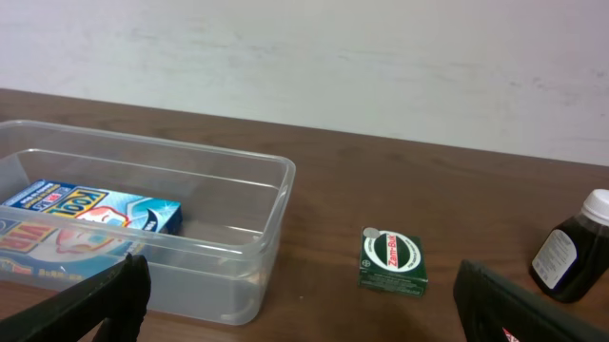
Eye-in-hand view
### With columns numbered from the right edge, is the column shift that would bring the white cap at (595, 209) to the centre positive or negative?
[A] positive
[B] negative
A

### Suppose the planner flips the frame vertically. Which side, left or right, holds the bottle at (569, 264)?
[A] right
[B] left
A

### A curtain is lowered over the photo from its top edge. Which of the bottle at (569, 264) or the white cap at (595, 209) gets covered first?
[A] the bottle
[B] the white cap
B

